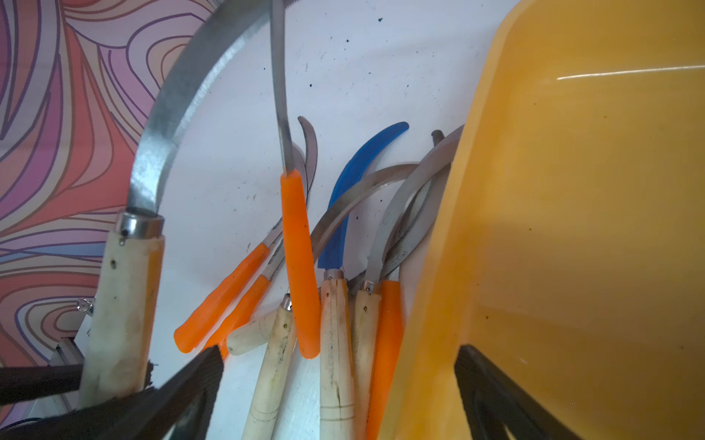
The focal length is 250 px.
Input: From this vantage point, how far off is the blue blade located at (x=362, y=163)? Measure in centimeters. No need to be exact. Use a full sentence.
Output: The camera is separated from the blue blade located at (x=362, y=163) by 26 cm.
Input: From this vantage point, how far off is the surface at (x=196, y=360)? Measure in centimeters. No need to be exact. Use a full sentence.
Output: The camera is separated from the surface at (x=196, y=360) by 8 cm.
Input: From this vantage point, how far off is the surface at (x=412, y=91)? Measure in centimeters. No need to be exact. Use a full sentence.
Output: The camera is separated from the surface at (x=412, y=91) by 27 cm.
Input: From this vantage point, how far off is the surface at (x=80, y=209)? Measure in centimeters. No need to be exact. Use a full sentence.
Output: The camera is separated from the surface at (x=80, y=209) by 43 cm.
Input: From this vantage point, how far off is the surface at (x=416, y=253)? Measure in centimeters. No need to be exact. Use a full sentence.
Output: The camera is separated from the surface at (x=416, y=253) by 21 cm.
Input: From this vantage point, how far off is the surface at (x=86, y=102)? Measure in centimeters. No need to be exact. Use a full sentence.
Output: The camera is separated from the surface at (x=86, y=102) by 42 cm.
